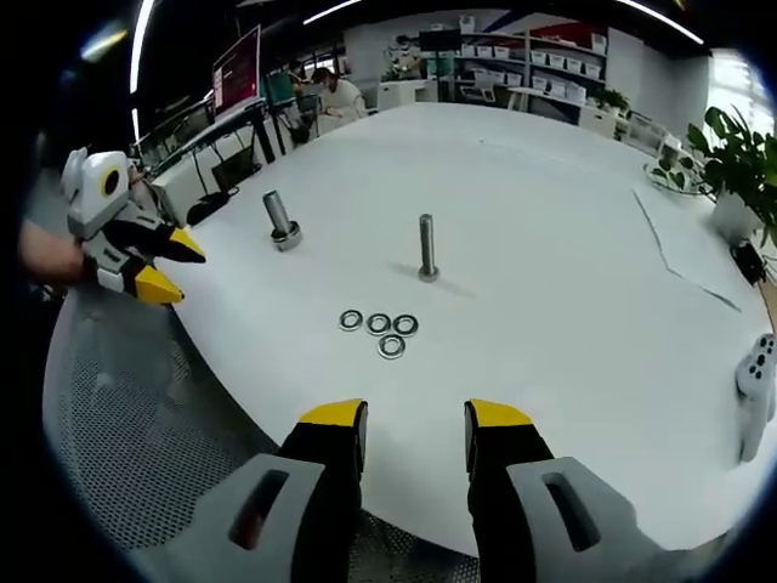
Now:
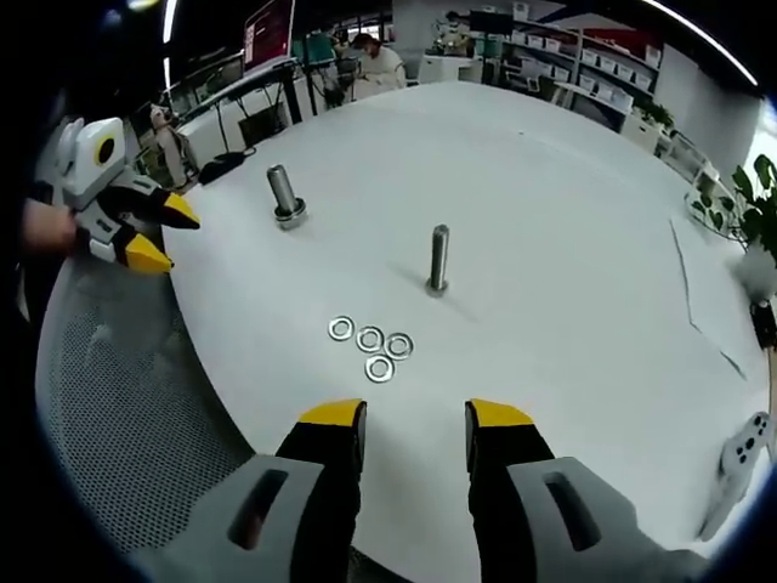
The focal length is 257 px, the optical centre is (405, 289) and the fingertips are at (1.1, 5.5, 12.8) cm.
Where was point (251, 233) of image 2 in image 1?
[251, 258]
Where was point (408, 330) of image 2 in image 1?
[411, 312]
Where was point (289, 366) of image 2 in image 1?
[304, 360]
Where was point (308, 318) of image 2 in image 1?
[317, 317]
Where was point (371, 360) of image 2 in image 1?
[382, 341]
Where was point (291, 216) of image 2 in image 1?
[288, 237]
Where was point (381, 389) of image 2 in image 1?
[392, 368]
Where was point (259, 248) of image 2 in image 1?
[260, 270]
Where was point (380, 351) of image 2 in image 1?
[389, 332]
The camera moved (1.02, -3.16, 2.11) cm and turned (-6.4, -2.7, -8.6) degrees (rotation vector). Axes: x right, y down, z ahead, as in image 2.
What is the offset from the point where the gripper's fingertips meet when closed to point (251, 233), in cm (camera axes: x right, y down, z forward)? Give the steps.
Same point in image 1: (251, 258)
Lens distortion: noticeable, but triangulation still works here
Corrected for the turn = (251, 258) rotated by (6.4, 2.7, 8.6) degrees = (272, 208)
Shift in y = 208 − 233 = -25 px
Pixels from centre = 208 − 289 = -81 px
Depth = (focal length × move down − pixels from centre × move ahead) ÷ shift = (257 × (-3.16) − (-81) × 2.11) ÷ (-25) = (-812.12 − (-170.91)) ÷ (-25) = -641.21 ÷ (-25) = 25.6 cm
Right of the camera ≈ -17.9 cm
Down from the camera ≈ -6.5 cm
Offset = (right, down, depth) − fingertips = (-17.9, -6.5, 25.6) − (1.1, 5.5, 12.8) = (-19.0, -12.0, 12.8) cm
Between the fingers? no
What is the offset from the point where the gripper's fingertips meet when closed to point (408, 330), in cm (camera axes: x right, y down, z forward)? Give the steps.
Same point in image 1: (411, 312)
Lens distortion: small
Corrected for the turn = (411, 312) rotated by (6.4, 2.7, 8.6) degrees = (422, 285)
Shift in y = 285 − 330 = -45 px
Pixels from centre = 285 − 289 = -4 px
Depth = (focal length × move down − pixels from centre × move ahead) ÷ shift = (257 × (-3.16) − (-4) × 2.11) ÷ (-45) = (-812.12 − (-8.44)) ÷ (-45) = -803.68 ÷ (-45) = 17.9 cm
Right of the camera = (x − centre x) × depth ÷ focal length = (408 − 405) × 17.9 ÷ 257 = 0.2 cm
Down from the camera = (y − centre y) × depth ÷ focal length = (330 − 289) × 17.9 ÷ 257 = 2.9 cm
Offset = (right, down, depth) − fingertips = (0.2, 2.9, 17.9) − (1.1, 5.5, 12.8) = (-0.9, -2.6, 5.1) cm
Between the fingers? no
